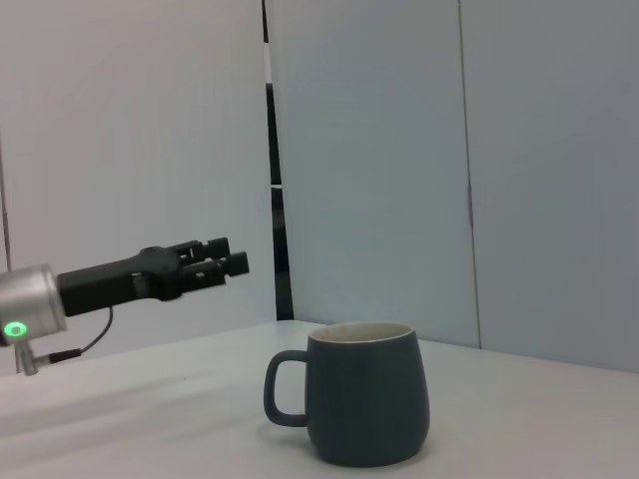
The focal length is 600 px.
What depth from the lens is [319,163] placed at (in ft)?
3.149

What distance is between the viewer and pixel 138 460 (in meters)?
0.462

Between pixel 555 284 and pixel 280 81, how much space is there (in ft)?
1.899

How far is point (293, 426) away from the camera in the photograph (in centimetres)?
46.4

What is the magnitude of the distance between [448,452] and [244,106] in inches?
27.69

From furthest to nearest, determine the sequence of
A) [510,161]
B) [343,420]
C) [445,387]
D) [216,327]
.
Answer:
[216,327]
[510,161]
[445,387]
[343,420]

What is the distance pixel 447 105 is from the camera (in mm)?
751

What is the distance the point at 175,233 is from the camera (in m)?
0.918

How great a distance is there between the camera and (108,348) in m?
0.856

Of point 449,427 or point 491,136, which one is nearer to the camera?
point 449,427

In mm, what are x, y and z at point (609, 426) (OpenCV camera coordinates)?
(218, 143, 471)

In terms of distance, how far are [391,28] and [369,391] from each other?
1.817 feet

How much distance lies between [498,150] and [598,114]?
12.0cm

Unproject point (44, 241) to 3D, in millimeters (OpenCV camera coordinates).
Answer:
(-367, 1, 794)

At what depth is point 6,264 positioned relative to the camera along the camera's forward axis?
767 mm

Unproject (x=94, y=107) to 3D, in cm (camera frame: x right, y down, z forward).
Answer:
(-31.6, -18.2, 83.0)

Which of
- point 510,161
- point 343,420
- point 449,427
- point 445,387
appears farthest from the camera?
point 510,161

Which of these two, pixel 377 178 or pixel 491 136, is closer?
pixel 491 136

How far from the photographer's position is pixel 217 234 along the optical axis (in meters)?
0.967

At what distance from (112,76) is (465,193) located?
507 millimetres

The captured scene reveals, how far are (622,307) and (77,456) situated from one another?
1.700ft

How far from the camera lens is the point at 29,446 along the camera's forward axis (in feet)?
1.668
